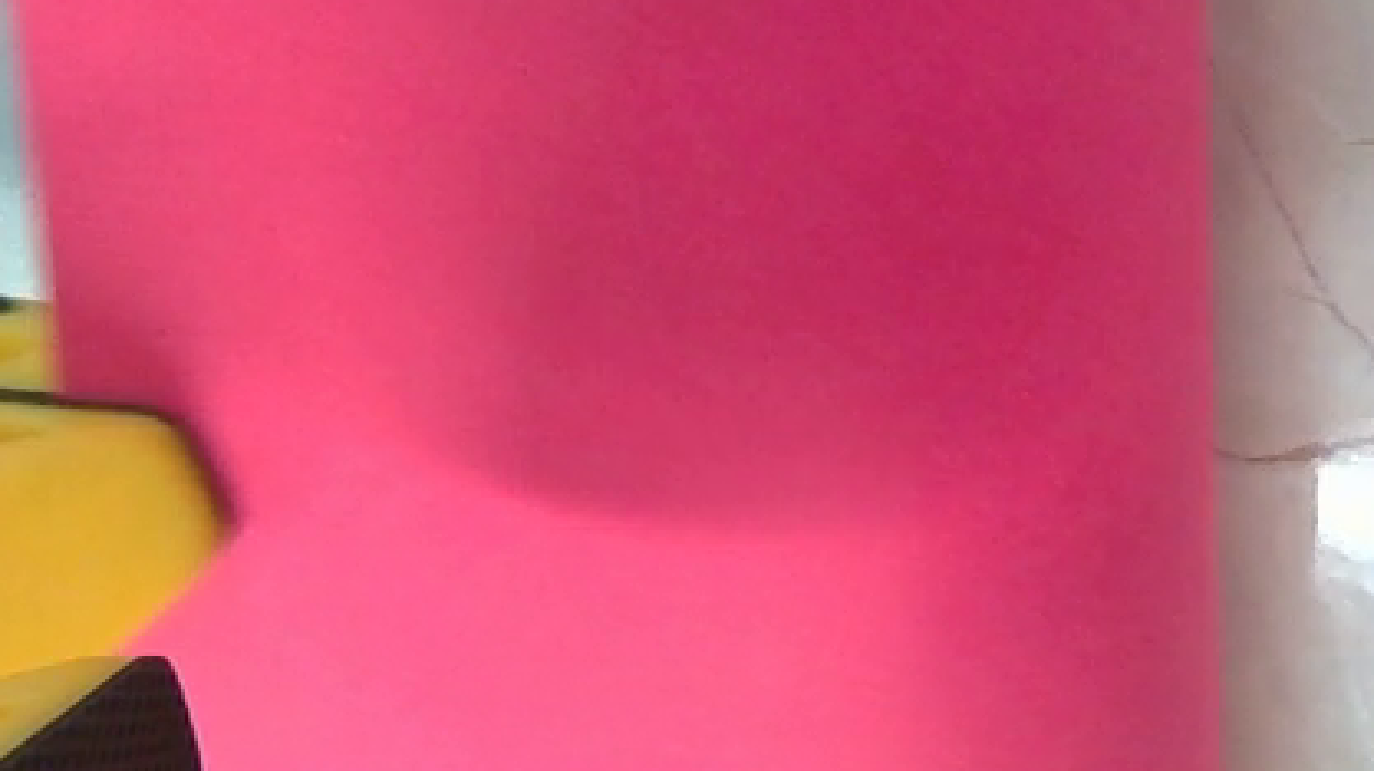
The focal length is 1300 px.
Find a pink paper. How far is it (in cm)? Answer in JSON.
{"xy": [627, 169], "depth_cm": 12.1}
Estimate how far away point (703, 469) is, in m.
0.126
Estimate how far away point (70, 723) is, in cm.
8.0
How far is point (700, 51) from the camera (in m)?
0.117
